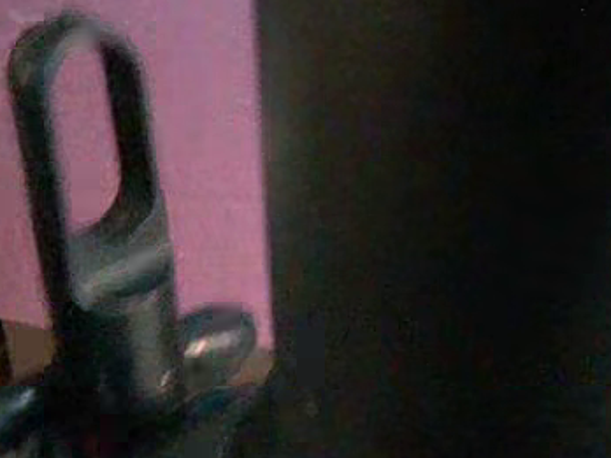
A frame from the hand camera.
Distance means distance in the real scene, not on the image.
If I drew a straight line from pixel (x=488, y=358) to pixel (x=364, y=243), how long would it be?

0.013 m.

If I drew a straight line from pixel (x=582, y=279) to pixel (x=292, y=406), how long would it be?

0.030 m.

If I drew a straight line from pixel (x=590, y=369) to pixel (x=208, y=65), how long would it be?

0.426 m.

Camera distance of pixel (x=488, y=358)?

0.053 m.

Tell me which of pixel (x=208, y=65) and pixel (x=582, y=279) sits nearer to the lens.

Pixel (x=582, y=279).

